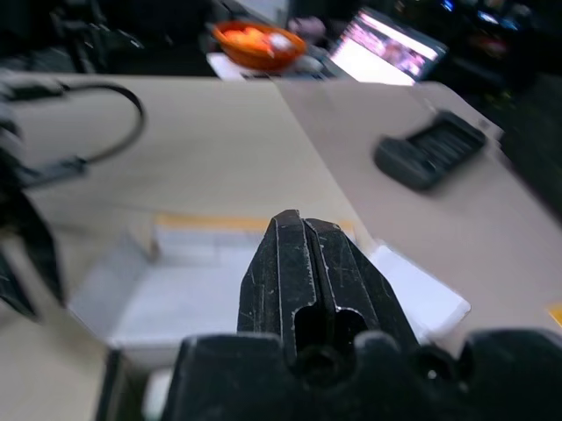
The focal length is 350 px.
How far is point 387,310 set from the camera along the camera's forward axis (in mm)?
65

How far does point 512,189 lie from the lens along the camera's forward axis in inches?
17.87

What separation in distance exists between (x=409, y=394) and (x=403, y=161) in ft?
1.269

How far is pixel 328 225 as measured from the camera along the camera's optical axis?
0.279 feet

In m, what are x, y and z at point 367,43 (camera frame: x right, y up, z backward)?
(0.236, 0.433, -0.891)

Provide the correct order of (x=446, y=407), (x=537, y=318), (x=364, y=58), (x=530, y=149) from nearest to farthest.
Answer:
(x=446, y=407) → (x=537, y=318) → (x=530, y=149) → (x=364, y=58)

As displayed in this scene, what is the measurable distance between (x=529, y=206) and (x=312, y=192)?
28.3 centimetres

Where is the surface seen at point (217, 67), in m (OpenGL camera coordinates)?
(-0.156, 0.375, -0.908)

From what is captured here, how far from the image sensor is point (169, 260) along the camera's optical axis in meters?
0.282

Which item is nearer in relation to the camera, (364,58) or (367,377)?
(367,377)

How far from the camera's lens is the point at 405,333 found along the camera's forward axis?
65 mm

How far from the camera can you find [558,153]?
0.401 m

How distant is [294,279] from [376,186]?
367mm

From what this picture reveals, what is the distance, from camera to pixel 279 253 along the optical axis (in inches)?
2.89

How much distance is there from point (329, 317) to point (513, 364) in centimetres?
2.9

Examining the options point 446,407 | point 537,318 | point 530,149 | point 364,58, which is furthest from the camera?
point 364,58

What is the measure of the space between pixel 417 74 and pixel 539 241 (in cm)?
54.7

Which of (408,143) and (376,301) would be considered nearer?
(376,301)

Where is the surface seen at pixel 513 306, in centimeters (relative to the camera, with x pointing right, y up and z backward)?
(21.7, -8.9, -31.4)

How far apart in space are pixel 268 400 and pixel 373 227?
326 millimetres

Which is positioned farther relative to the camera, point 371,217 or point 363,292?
point 371,217

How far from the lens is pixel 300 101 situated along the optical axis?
556mm

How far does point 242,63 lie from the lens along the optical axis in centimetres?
90.8
